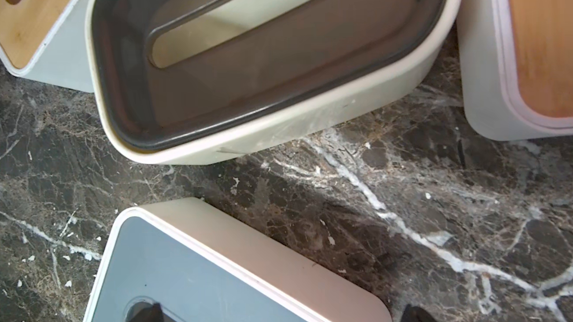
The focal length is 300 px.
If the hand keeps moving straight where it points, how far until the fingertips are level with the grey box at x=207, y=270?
2.2 in in the pointing direction.
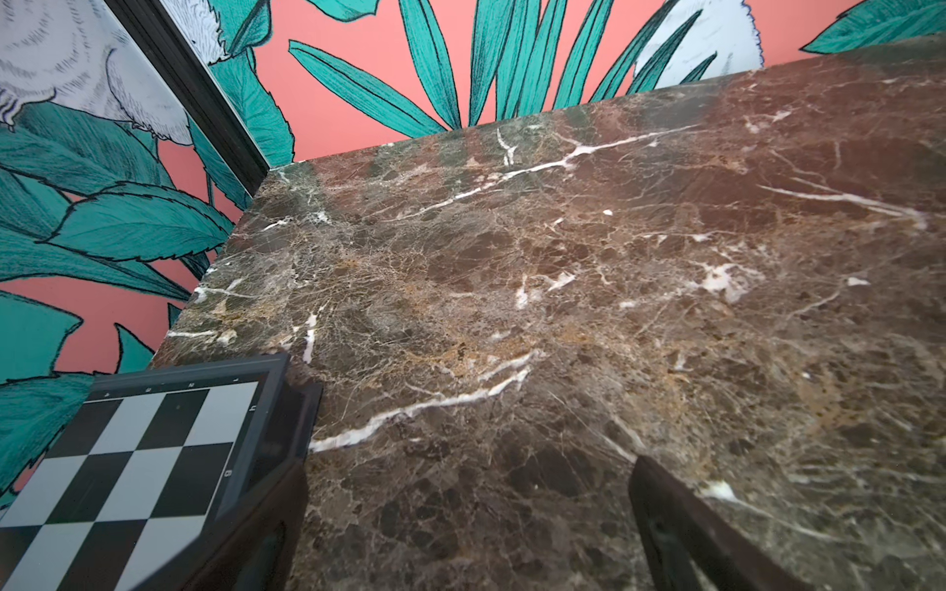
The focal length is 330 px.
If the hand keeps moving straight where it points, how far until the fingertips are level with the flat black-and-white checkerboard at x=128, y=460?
1.7 in in the pointing direction.
